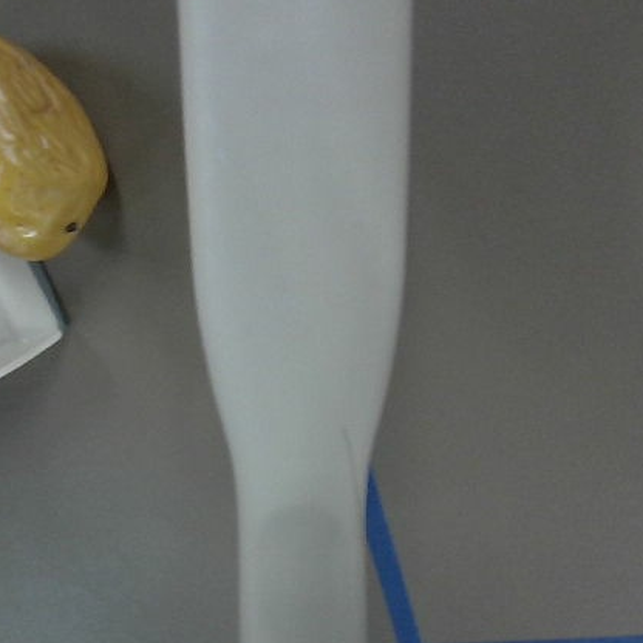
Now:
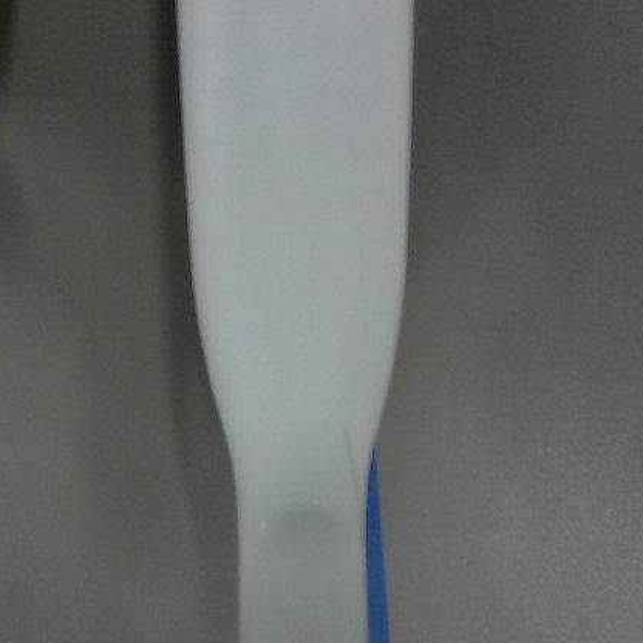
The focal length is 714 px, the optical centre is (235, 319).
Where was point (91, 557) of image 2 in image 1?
[193, 539]
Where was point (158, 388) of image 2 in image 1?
[214, 419]
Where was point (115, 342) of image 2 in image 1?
[183, 392]
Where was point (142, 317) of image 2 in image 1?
[196, 374]
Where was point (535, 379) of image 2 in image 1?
[460, 387]
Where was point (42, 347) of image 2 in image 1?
[141, 400]
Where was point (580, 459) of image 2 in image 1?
[508, 442]
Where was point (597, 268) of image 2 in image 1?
[482, 305]
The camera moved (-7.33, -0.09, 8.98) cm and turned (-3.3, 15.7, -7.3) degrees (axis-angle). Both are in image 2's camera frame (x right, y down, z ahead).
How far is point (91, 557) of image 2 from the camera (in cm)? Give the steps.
Same point in image 1: (193, 539)
Lens distortion: small
Corrected for the turn = (193, 539) rotated by (3.3, -15.7, 7.3) degrees = (-36, 486)
Shift in x = -36 − 91 = -127 px
Pixels from centre = -36 − 235 = -271 px
Depth = (focal length × move right − pixels from centre × move ahead) ÷ shift = (714 × (-7.33) − (-271) × 8.98) ÷ (-127) = (-5233.62 − (-2433.58)) ÷ (-127) = -2800.04 ÷ (-127) = 22.0 cm
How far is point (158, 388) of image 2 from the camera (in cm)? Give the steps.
Same point in image 1: (214, 419)
Lens distortion: small
Corrected for the turn = (214, 419) rotated by (3.3, -15.7, 7.3) degrees = (2, 365)
Shift in x = 2 − 158 = -156 px
Pixels from centre = 2 − 235 = -233 px
Depth = (focal length × move right − pixels from centre × move ahead) ÷ shift = (714 × (-7.33) − (-233) × 8.98) ÷ (-156) = (-5233.62 − (-2092.34)) ÷ (-156) = -3141.28 ÷ (-156) = 20.1 cm
